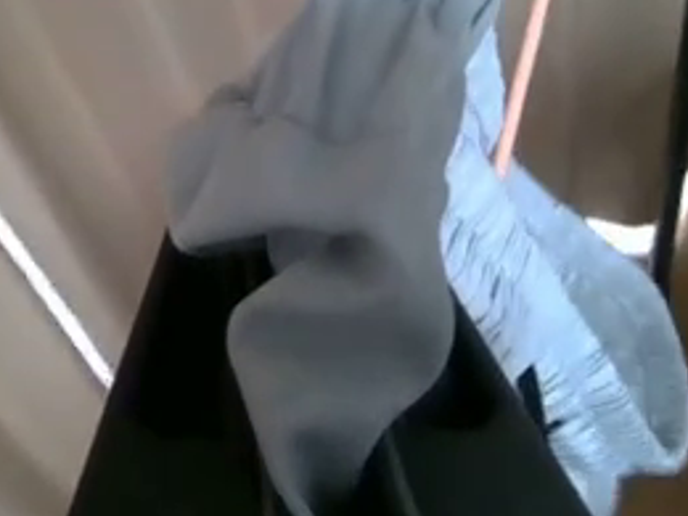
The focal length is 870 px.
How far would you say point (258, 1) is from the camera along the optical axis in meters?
0.725

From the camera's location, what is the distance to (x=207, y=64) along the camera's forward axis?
704 mm

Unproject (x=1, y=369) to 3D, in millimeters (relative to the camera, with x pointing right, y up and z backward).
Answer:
(-333, -108, -806)

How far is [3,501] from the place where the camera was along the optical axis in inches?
36.75

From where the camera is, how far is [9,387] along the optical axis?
833mm

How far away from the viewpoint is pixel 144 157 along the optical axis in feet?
2.485

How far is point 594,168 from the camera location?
120.0cm

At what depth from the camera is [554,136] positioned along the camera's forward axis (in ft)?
3.614

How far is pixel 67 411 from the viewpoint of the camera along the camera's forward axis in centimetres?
86.8

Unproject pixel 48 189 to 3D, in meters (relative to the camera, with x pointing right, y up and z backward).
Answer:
(-0.237, 0.056, -0.665)

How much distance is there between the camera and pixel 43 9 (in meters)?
0.625
